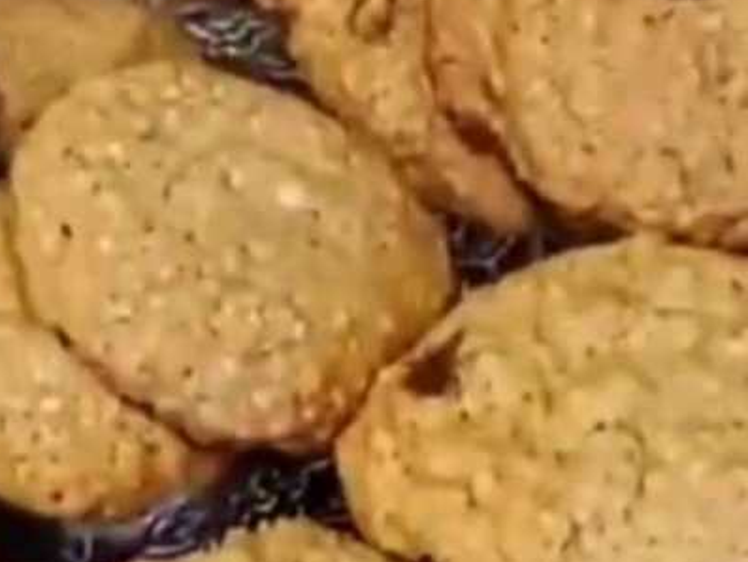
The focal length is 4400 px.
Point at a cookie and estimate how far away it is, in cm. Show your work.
Position in the image: (223, 251)
Edges: (27, 138), (396, 353)
Size in the image = sqrt((396 - 27)^2 + (353 - 138)^2) = 427 px
Real size: about 6.3 cm
Depth = focal length * real size / size in the image = 4400 * 6.3 / 427 = 64.9 cm
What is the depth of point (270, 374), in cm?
63.8
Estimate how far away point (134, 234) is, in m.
0.646
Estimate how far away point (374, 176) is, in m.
0.667
